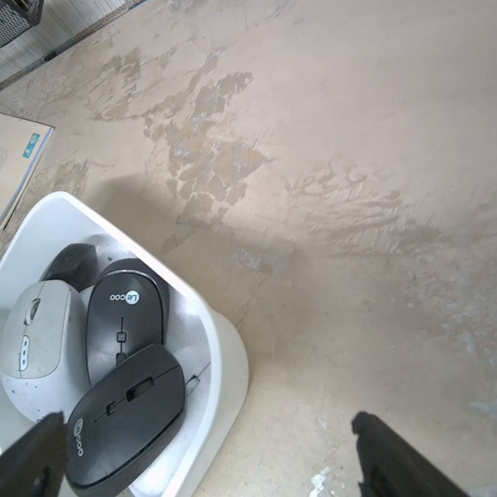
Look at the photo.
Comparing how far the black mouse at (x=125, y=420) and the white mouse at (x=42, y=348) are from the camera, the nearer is the black mouse.
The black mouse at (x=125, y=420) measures 0.056 m across.
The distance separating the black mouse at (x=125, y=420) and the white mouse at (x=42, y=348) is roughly 0.091 m.
